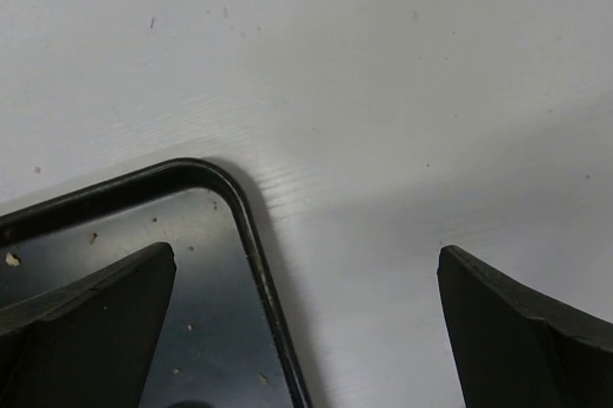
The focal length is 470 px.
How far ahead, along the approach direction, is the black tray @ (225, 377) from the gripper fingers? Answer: Around 16 mm.
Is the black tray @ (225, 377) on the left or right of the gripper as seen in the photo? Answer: Left.
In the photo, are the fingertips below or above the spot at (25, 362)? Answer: Above.
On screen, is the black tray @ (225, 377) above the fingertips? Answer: No.
